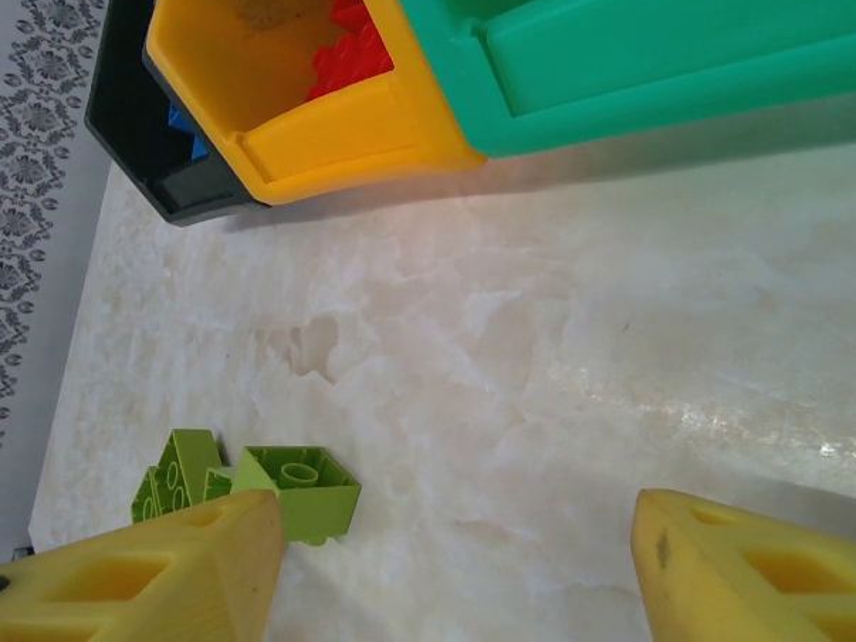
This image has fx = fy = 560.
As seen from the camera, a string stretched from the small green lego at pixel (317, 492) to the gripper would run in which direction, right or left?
right

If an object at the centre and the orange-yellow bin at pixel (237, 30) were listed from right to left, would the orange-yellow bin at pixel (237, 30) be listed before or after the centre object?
after

